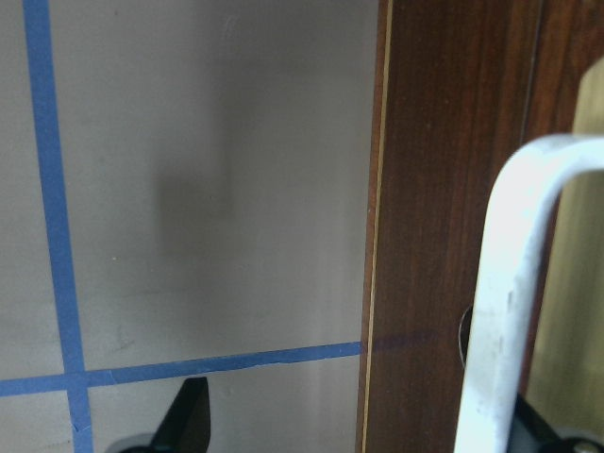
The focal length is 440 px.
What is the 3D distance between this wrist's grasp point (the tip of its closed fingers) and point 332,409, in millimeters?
150

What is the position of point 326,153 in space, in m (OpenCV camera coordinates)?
(0.012, -0.042, 0.247)

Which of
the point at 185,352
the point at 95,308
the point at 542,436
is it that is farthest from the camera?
the point at 185,352

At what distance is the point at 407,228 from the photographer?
0.718 ft

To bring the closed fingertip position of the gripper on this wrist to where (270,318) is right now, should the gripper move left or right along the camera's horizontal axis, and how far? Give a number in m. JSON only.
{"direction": "left", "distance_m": 0.033}

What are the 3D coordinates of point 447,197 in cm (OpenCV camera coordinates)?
(6.2, -1.3, 18.8)

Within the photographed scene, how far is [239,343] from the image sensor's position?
26.3 centimetres

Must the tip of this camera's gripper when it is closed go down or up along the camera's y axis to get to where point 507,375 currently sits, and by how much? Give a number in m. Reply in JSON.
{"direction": "up", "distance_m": 0.020}

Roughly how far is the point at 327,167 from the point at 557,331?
5.94 inches

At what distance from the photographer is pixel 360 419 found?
0.299m

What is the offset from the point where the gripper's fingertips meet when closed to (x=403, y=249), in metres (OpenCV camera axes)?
(0.038, -0.047, 0.065)

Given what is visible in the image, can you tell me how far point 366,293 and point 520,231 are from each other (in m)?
0.175

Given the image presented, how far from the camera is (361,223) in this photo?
265 millimetres

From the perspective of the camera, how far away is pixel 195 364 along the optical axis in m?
0.258

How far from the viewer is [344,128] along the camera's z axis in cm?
24.6

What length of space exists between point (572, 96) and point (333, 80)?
133 mm

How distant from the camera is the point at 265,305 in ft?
0.856

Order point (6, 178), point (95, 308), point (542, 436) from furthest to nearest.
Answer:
point (95, 308), point (6, 178), point (542, 436)

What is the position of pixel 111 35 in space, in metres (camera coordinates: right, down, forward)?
(-0.089, -0.089, 0.202)

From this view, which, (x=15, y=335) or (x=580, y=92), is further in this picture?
(x=15, y=335)

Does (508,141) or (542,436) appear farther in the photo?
(508,141)

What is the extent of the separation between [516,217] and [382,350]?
170mm

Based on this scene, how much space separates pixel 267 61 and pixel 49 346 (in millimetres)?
189

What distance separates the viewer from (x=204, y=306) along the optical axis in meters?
0.250

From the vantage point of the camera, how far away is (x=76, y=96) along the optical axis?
0.205m

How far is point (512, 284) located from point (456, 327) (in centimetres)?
9.4

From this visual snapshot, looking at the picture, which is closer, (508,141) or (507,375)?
(507,375)
